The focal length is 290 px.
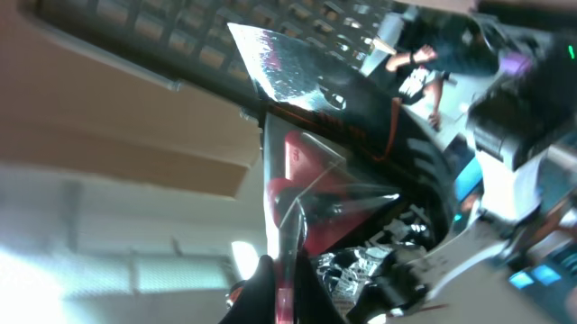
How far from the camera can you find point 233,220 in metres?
3.114

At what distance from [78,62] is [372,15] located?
2.074ft

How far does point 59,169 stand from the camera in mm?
776

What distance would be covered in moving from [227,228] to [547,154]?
3.033 m

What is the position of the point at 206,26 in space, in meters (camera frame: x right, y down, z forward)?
(-0.088, -0.149, 0.323)

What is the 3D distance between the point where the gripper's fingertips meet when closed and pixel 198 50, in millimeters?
302

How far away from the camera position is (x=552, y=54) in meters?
0.323

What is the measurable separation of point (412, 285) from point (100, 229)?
100.44 inches

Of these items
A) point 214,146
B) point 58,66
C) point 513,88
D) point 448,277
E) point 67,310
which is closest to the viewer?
point 513,88

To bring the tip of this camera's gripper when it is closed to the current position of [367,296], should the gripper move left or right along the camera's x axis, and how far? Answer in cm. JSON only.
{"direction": "right", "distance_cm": 13.4}

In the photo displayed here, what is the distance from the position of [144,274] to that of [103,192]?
930 millimetres

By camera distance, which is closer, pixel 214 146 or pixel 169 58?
pixel 169 58

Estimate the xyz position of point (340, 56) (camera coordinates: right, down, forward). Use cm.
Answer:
(7.2, -13.8, 38.4)

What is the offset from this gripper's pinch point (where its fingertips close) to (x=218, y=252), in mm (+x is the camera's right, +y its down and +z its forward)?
(-615, 805, 2582)

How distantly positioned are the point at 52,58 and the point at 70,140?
0.712 ft

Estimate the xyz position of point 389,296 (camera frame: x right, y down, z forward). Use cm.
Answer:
(16.5, 21.7, 46.4)

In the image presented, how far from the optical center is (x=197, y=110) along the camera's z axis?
819 mm

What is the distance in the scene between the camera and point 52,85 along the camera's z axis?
659 millimetres

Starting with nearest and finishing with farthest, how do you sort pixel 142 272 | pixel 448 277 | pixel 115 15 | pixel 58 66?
pixel 115 15 → pixel 448 277 → pixel 58 66 → pixel 142 272

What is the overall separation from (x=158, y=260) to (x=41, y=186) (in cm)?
119.4

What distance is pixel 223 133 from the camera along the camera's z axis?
2.977 ft

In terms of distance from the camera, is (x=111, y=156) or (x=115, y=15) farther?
(x=111, y=156)

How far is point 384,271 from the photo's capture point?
46.6 centimetres

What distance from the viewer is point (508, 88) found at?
34.6 cm

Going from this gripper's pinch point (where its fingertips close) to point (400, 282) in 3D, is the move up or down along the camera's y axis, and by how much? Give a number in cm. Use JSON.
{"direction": "down", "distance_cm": 16.2}

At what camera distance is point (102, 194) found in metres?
2.565

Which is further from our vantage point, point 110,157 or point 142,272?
point 142,272
